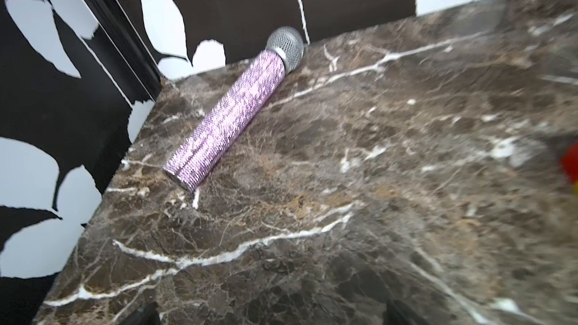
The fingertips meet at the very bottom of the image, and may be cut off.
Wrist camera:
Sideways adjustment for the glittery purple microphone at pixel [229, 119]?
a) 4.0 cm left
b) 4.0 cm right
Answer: a)
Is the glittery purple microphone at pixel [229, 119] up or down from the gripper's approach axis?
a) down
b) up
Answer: b)
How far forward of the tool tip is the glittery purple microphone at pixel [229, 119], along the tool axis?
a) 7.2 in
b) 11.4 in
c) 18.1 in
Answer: a)
